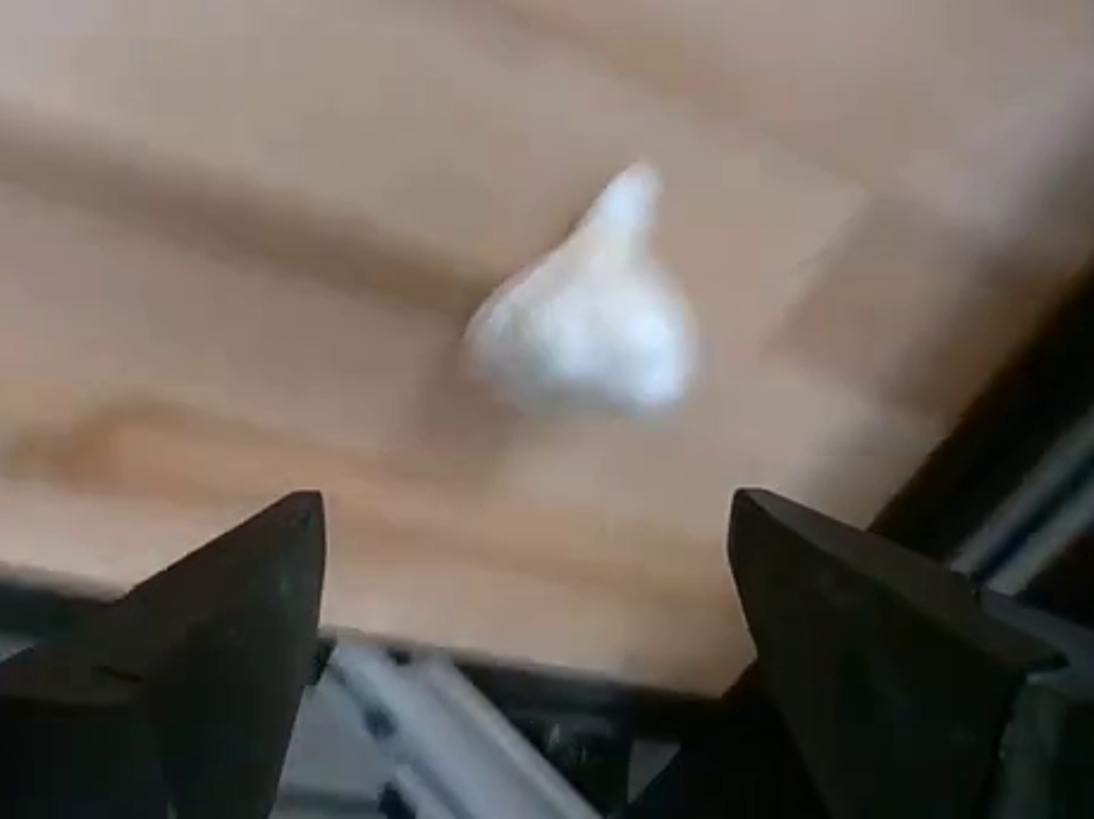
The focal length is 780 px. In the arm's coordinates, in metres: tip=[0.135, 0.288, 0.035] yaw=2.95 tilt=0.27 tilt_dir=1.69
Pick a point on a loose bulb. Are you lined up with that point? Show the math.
Loose bulb: at (586, 318)
Spot straight below the gripper: (520, 403)
Error right in the image ≈ 0.008 m
Error up in the image ≈ 0.021 m
Image right, in the arm's axes = (cos(yaw), sin(yaw)) = (cos(2.95), sin(2.95)) = (-0.982, 0.190)
Image up, in the arm's axes = (-sin(yaw), cos(yaw)) = (-0.190, -0.982)
Move = error right * image right + error up * image up = 0.008 * (-0.982, 0.190) + 0.021 * (-0.190, -0.982) = (-0.012, -0.019) m
Goal = tip + move = (0.135, 0.288) + (-0.012, -0.019) = (0.123, 0.269) m
Length of the move = sqrt((-0.012)^2 + (-0.019)^2) = 0.022 m
Lined up (within 0.02 m)? 0.022 >= 0.02, so no
